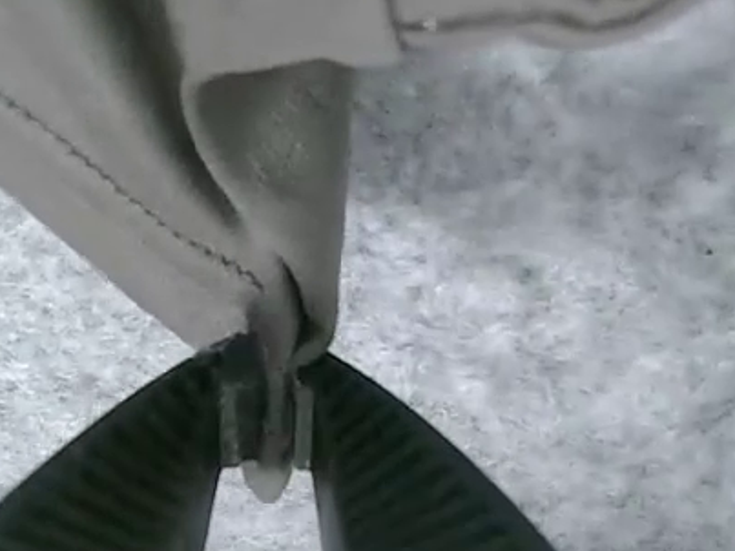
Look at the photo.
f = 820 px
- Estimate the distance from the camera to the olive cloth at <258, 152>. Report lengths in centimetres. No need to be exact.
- 14 centimetres
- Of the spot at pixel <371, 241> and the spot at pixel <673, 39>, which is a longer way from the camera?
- The spot at pixel <371, 241>
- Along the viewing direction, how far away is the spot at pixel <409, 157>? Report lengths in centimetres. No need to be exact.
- 15 centimetres
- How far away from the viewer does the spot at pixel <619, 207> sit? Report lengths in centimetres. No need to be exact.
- 15 centimetres
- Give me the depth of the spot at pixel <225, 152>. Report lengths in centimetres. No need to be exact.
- 13 centimetres
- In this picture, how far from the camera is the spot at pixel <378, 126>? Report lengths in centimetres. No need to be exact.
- 15 centimetres
